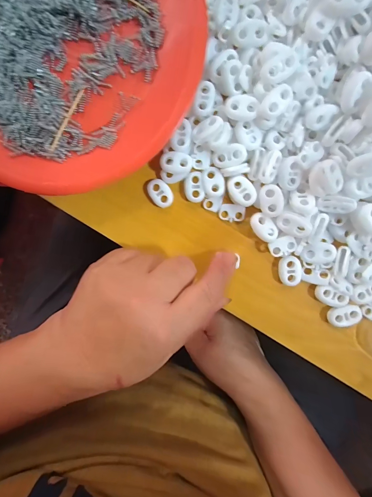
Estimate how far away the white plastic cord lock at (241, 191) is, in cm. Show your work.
Edge pixels: (242, 175), (243, 206)
Physical size ≈ 2.1 cm
Apparent size = √((243 - 242)² + (206 - 175)²) = 31 px
Focal length ≈ 270 px
Depth = focal length · physical size / apparent size = 270 · 2.1 / 31 = 18.3 cm
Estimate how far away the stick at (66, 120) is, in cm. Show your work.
Edge pixels: (83, 89), (50, 152)
Physical size ≈ 5.3 cm
Apparent size = √((83 - 50)² + (152 - 89)²) = 71 px
Depth = focal length · physical size / apparent size = 270 · 5.3 / 71 = 20.2 cm
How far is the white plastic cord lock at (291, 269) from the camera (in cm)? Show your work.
Edge pixels: (290, 255), (290, 286)
Physical size ≈ 2.3 cm
Apparent size = 286 - 255 = 31 px
Depth = focal length · physical size / apparent size = 270 · 2.3 / 31 = 20.0 cm
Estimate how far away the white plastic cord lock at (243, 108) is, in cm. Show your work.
Edge pixels: (223, 108), (258, 108)
Physical size ≈ 2.2 cm
Apparent size = 258 - 223 = 35 px
Depth = focal length · physical size / apparent size = 270 · 2.2 / 35 = 17.0 cm
